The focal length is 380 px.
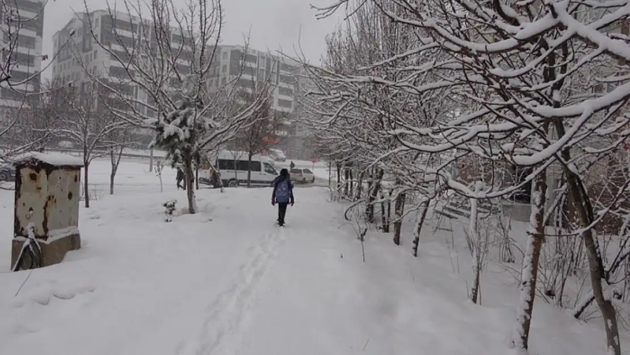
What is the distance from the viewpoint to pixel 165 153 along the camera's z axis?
32.1 ft

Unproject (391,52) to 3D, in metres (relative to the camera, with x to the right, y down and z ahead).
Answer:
(1.50, -2.44, 7.38)

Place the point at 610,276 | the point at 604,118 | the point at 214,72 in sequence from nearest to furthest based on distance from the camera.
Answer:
the point at 604,118 → the point at 610,276 → the point at 214,72

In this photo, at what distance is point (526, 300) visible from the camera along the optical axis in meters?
3.58

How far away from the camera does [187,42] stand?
10047mm

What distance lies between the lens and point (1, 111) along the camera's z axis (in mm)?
15898

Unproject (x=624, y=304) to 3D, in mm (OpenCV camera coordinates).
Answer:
(4407, 1805, 5387)

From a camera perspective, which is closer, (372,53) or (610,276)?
(610,276)

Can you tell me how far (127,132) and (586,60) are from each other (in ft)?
56.8

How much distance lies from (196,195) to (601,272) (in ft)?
39.6

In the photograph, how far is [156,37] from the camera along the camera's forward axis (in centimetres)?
902

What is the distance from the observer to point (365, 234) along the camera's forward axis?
8.21m

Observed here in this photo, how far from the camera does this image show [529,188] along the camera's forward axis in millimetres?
10680

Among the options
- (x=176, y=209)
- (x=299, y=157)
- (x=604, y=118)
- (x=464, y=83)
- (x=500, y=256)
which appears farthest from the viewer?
(x=299, y=157)

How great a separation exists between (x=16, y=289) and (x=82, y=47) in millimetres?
51962

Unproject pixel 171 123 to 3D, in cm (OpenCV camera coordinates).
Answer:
(-347, -130, 910)

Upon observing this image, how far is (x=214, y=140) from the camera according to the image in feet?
35.2

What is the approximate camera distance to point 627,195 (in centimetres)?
377

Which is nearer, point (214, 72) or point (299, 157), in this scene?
point (214, 72)

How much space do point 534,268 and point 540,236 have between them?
13.1 inches

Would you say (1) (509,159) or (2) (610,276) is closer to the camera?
(1) (509,159)

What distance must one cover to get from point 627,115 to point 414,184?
1.82 meters

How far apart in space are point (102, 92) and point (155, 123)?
335 inches
